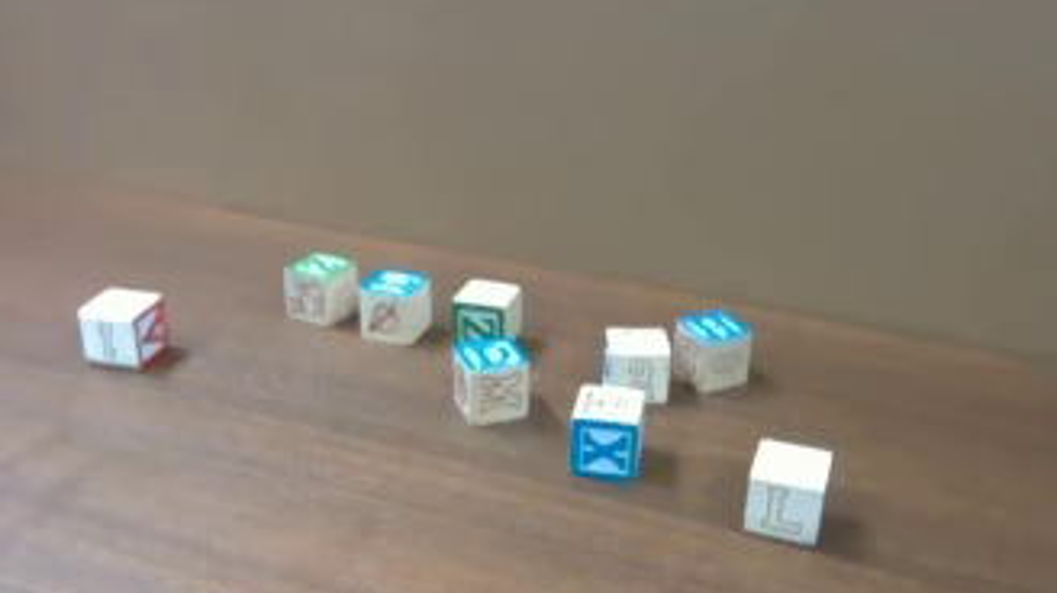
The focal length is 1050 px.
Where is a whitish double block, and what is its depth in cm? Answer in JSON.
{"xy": [494, 365], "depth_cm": 49.2}
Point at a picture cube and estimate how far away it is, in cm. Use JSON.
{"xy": [787, 478], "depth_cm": 42.3}
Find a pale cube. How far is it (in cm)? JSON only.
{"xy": [636, 346], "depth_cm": 52.4}
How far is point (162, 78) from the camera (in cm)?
73.0
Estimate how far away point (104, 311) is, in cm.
52.8
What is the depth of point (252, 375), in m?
0.53
